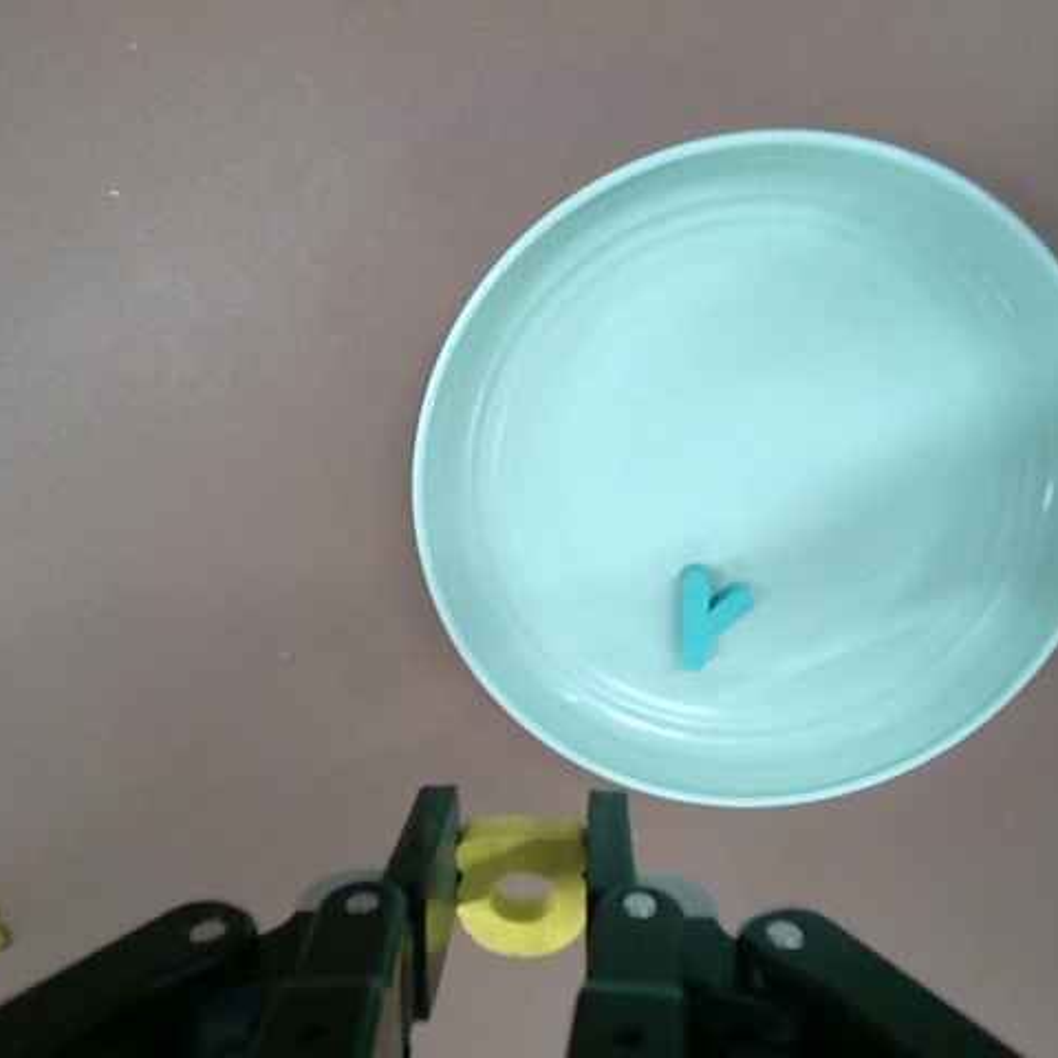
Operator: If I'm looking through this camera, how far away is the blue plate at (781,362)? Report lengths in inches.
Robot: 9.8 inches
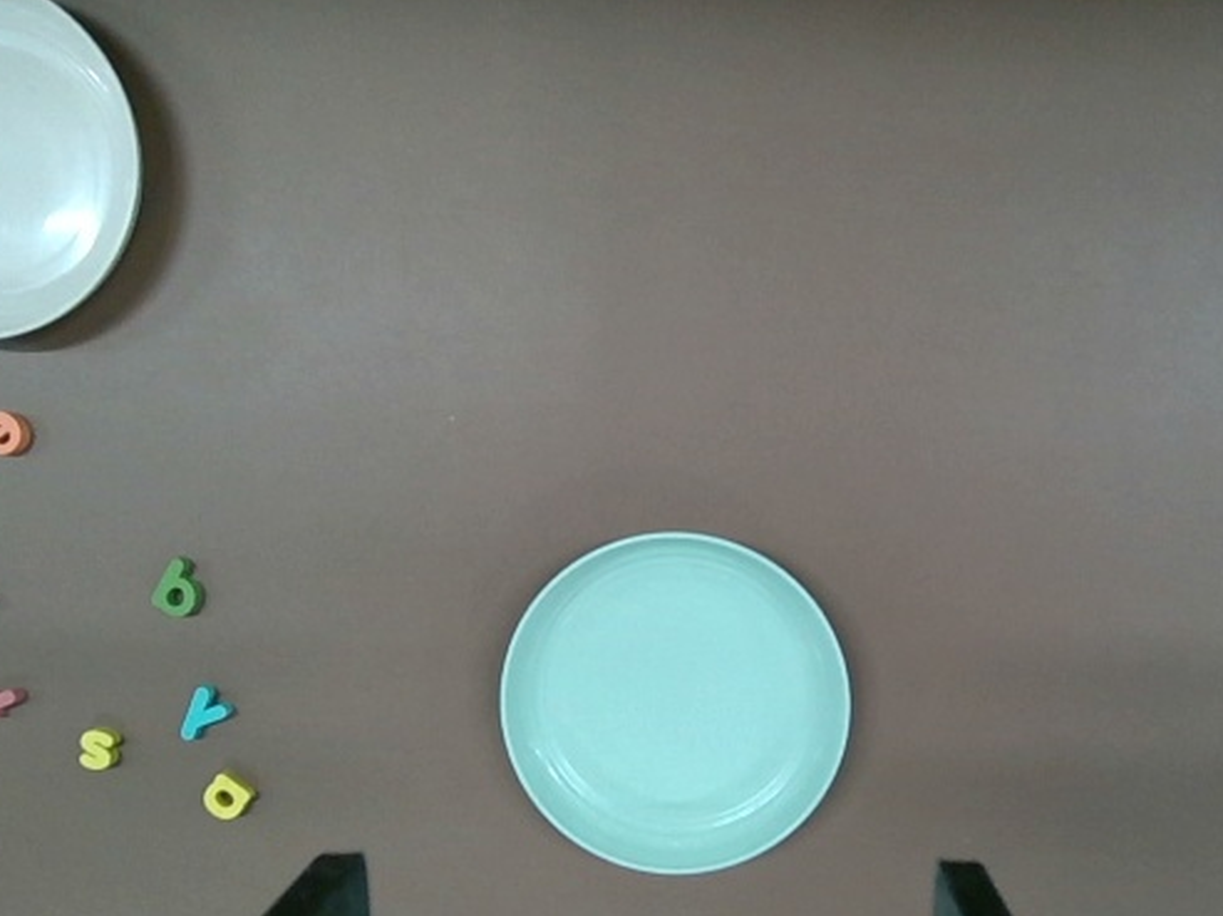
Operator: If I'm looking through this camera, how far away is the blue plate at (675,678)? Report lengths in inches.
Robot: 22.0 inches
